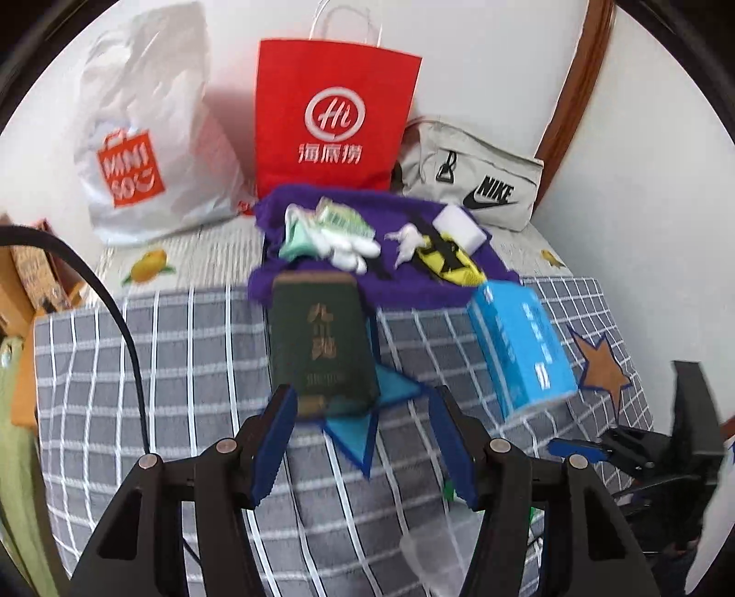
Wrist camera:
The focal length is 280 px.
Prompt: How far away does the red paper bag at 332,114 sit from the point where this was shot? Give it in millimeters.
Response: 320 mm

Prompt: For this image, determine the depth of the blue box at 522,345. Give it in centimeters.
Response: 26 cm

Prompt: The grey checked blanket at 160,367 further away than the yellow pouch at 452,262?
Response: no

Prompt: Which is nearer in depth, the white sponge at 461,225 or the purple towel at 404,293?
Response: the purple towel

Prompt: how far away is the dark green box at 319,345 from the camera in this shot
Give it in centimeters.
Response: 21 cm

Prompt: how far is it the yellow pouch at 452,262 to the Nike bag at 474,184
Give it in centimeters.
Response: 20 cm

